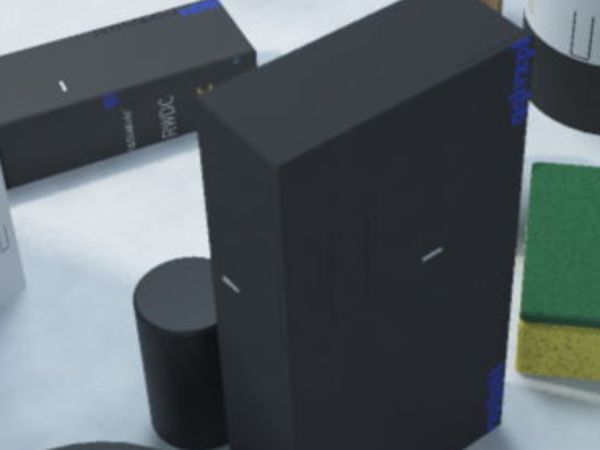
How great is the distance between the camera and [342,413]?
1.634ft

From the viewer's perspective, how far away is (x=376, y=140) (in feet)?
1.41

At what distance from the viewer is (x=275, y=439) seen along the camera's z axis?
50.1 centimetres

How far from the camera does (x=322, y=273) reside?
1.470 feet

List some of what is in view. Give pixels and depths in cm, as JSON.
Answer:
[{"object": "box", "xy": [365, 254], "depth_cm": 45.6}, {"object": "cylinder", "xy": [181, 354], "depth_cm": 53.3}, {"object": "sponge", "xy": [595, 275], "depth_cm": 57.9}]

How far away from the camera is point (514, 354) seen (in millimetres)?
599

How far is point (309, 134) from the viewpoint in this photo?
41.8cm

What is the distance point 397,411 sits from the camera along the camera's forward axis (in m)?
0.52

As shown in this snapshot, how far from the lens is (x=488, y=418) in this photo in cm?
56.4
